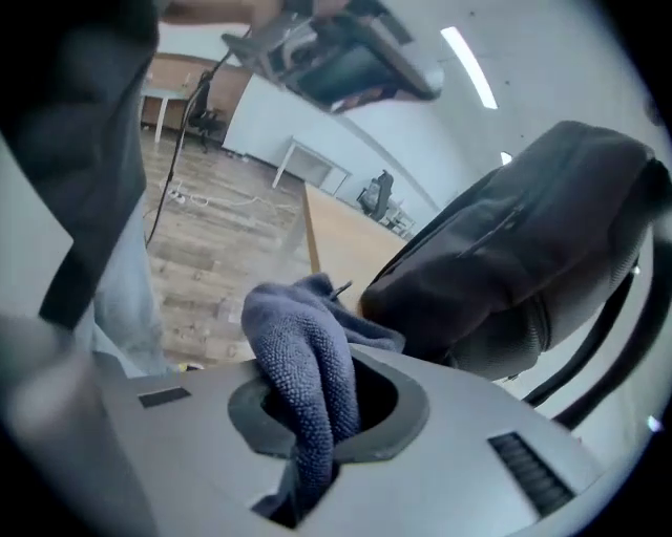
distance camera the spot at pixel x=387, y=296
A rough figure will do. 0.2 m
How far is the spot at pixel x=272, y=228 from me, looking through this camera? A rough figure will do. 1.5 m
Compute the depth of the spot at pixel x=431, y=168 in camera coordinates. A rough figure will do. 3.1 m
What's the depth to the spot at pixel x=354, y=124? A rough figure will do. 2.3 m
